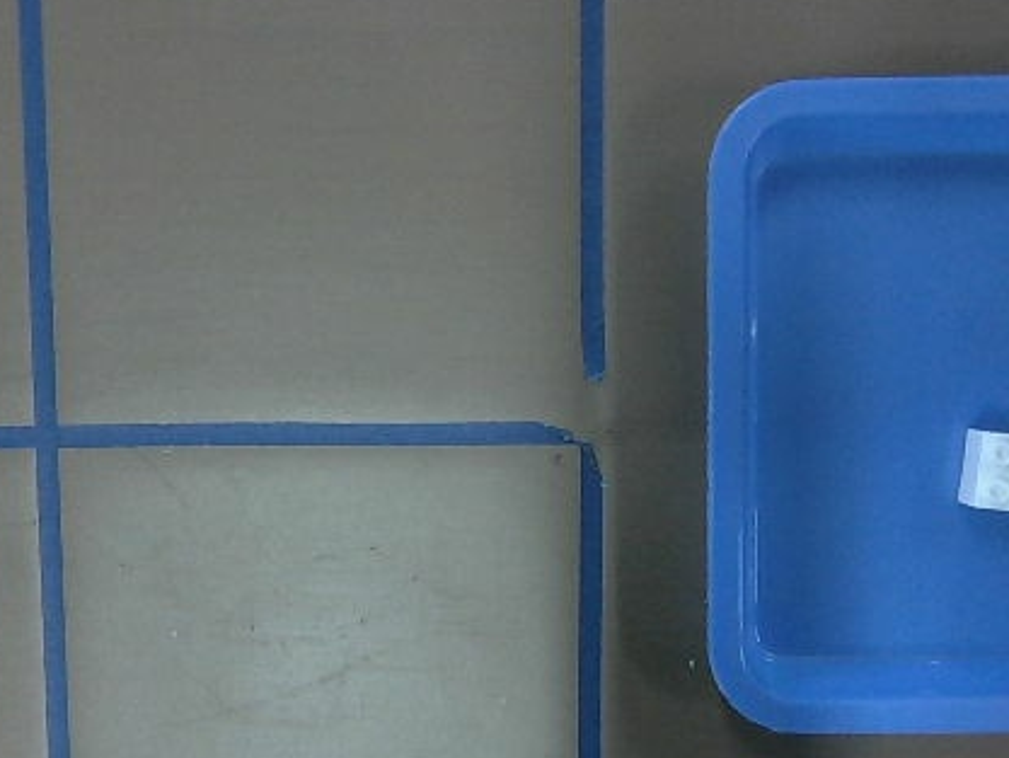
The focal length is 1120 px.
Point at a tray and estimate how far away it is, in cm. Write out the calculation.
Pixel: (736, 352)
Endpoints: (993, 76), (993, 732)
Apparent size = 732 - 76 = 656 px
True size ≈ 26.5 cm
Depth = focal length × true size / apparent size = 1120 × 26.5 / 656 = 45.2 cm
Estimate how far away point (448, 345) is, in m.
0.490
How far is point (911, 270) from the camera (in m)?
0.480
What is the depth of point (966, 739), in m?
0.498
